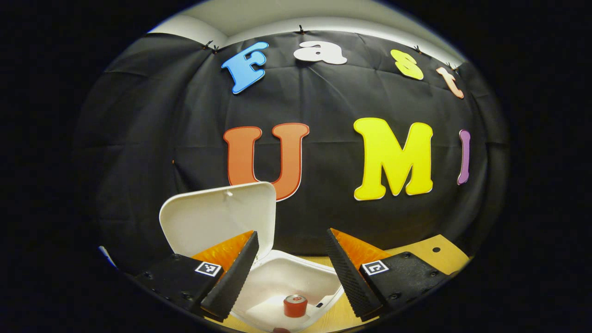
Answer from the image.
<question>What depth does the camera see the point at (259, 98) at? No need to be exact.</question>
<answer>The point at (259, 98) appears at a camera distance of 18 in.</answer>
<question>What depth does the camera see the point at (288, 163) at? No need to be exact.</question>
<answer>The point at (288, 163) appears at a camera distance of 18 in.</answer>
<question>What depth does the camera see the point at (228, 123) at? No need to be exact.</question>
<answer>The point at (228, 123) appears at a camera distance of 19 in.</answer>
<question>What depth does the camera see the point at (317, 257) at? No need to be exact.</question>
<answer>The point at (317, 257) appears at a camera distance of 20 in.</answer>
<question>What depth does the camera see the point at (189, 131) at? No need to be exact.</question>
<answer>The point at (189, 131) appears at a camera distance of 18 in.</answer>
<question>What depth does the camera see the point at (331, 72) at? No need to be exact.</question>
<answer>The point at (331, 72) appears at a camera distance of 17 in.</answer>
